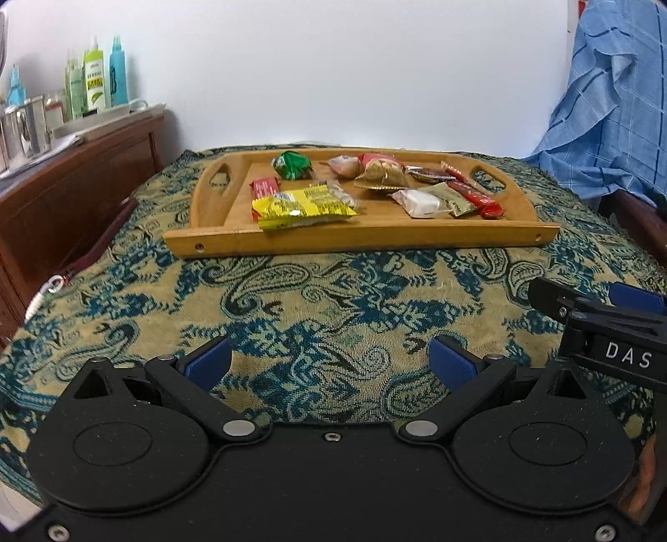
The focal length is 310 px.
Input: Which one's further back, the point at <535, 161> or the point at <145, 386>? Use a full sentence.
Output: Of the pair the point at <535, 161> and the point at <145, 386>, the one farther out is the point at <535, 161>.
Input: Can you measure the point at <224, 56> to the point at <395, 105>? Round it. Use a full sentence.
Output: Measured point to point, the point at <224, 56> and the point at <395, 105> are 41 centimetres apart.
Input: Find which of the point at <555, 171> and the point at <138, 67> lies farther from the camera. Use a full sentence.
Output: Between the point at <555, 171> and the point at <138, 67>, the greater distance from the camera belongs to the point at <555, 171>.
